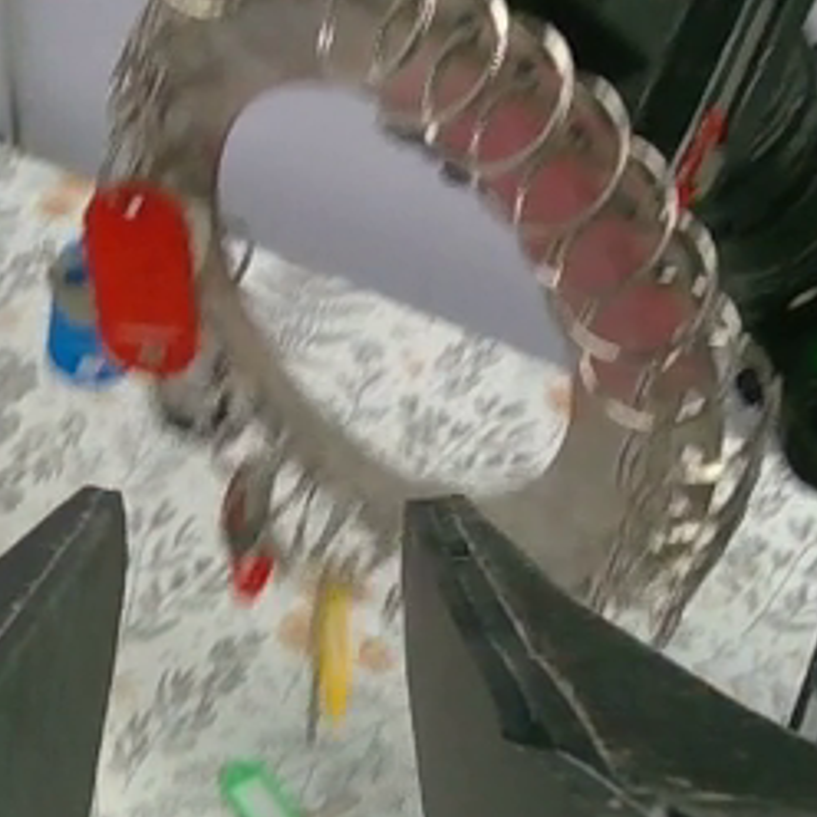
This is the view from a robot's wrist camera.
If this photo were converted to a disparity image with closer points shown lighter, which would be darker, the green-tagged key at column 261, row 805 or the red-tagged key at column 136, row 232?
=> The green-tagged key.
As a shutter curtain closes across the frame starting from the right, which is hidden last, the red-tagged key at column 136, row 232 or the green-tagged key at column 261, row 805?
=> The red-tagged key.
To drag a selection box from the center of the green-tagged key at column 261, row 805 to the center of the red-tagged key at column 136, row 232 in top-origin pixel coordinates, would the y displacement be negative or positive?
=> Negative.
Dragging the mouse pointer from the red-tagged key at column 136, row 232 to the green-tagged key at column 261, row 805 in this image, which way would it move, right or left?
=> Right.
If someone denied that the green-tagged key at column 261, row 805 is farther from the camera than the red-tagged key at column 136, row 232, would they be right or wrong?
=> Wrong.
